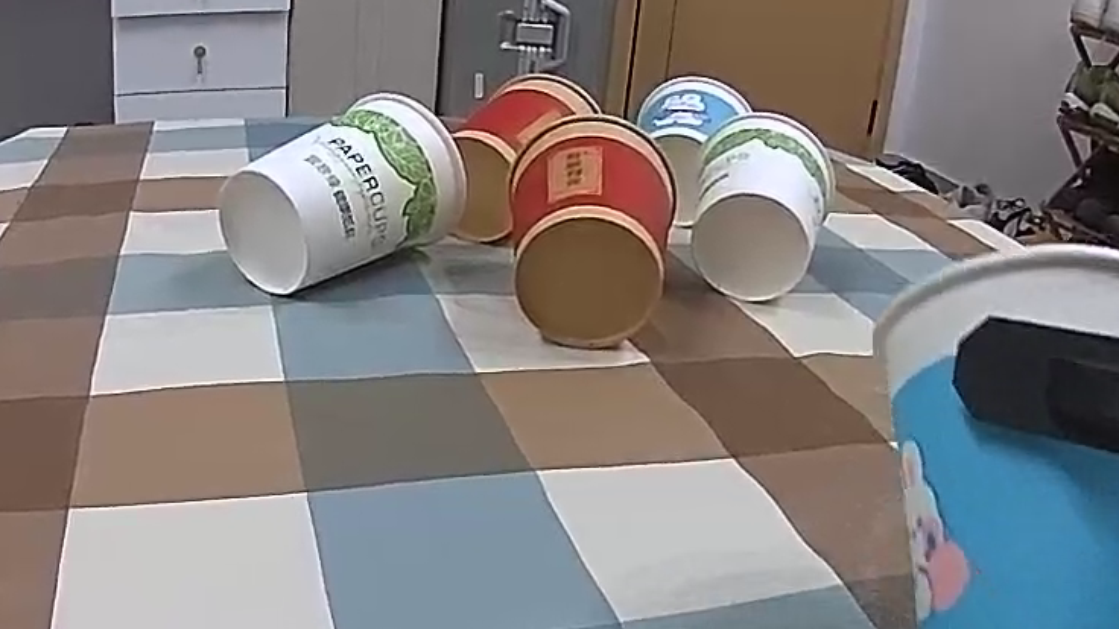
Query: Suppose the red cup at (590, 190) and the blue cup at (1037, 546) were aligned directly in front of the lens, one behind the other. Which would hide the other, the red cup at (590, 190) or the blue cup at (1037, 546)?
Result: the blue cup
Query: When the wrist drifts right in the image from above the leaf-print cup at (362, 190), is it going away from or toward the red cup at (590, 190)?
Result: toward
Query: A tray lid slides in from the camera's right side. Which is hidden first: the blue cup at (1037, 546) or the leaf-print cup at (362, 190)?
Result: the blue cup
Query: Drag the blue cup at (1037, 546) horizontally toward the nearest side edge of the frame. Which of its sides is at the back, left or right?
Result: left
